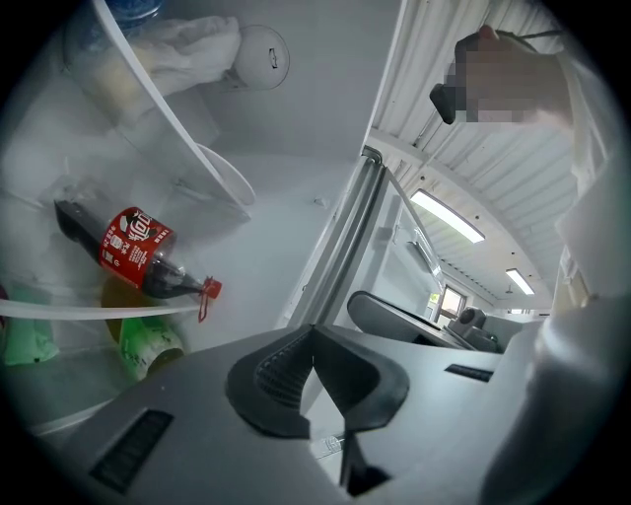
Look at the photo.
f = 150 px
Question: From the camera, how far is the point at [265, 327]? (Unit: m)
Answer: ~0.240 meters

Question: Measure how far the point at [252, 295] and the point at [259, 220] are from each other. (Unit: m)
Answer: ~0.143 meters

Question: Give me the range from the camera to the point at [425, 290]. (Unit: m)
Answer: ~0.440 meters

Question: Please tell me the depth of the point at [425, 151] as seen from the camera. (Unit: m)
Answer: ~1.241 meters

